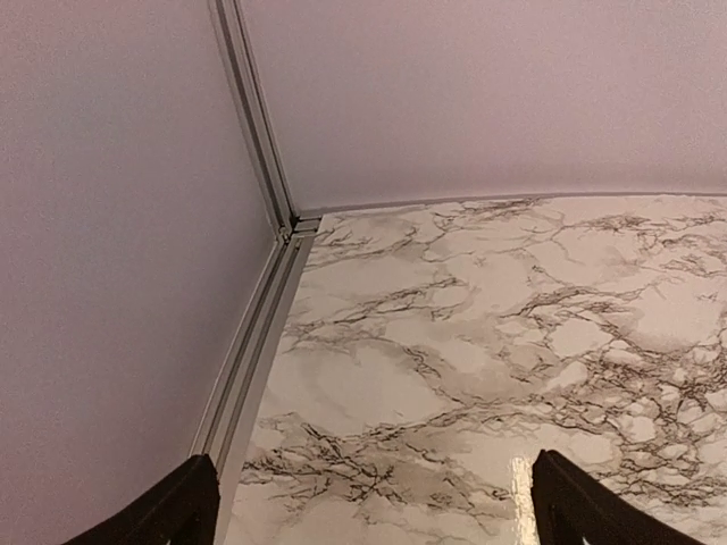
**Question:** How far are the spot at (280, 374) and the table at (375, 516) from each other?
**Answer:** Approximately 14.8 centimeters

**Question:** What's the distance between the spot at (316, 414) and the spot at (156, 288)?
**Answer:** Approximately 17.1 centimeters

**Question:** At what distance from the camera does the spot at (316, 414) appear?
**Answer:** Approximately 27.9 centimeters

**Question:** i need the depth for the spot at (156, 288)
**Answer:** Approximately 29.4 centimeters

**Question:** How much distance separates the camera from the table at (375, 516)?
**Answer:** Approximately 21.2 centimeters

